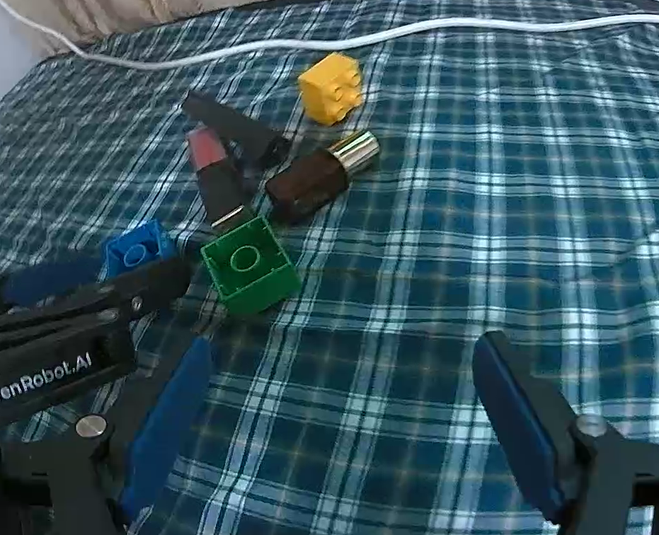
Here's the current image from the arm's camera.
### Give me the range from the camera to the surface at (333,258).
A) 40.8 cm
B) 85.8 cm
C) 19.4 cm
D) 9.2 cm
C) 19.4 cm

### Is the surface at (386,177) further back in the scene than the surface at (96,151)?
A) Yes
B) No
B) No

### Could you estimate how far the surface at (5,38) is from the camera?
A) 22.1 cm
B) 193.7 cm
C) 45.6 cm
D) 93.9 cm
C) 45.6 cm

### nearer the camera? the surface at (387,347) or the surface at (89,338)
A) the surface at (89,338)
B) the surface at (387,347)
A) the surface at (89,338)

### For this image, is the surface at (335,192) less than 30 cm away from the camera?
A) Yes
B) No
A) Yes

